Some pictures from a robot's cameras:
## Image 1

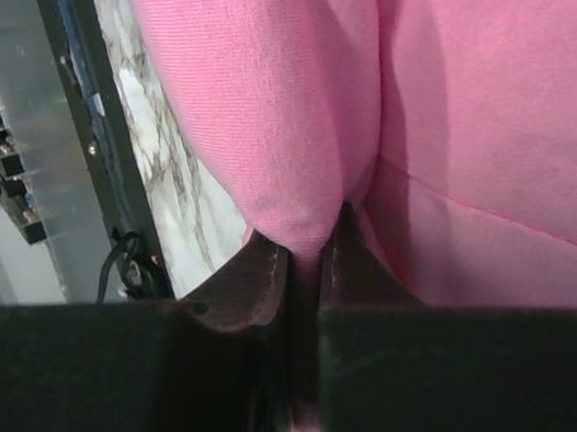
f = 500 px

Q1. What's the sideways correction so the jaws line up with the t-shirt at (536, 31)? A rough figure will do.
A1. Right: 5 centimetres.

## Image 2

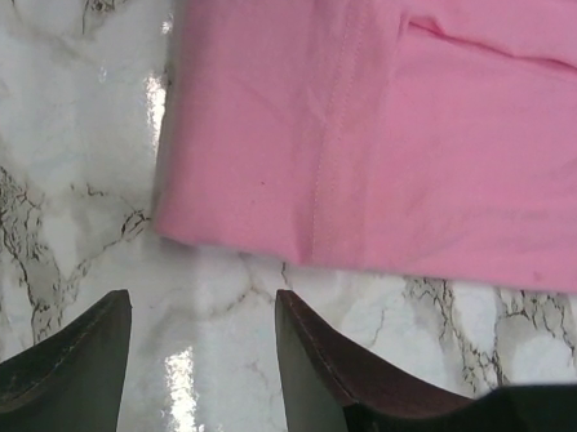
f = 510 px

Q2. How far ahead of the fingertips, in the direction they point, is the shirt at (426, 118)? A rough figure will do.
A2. 12 centimetres.

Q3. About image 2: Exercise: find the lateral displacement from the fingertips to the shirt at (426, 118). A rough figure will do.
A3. Right: 10 centimetres.

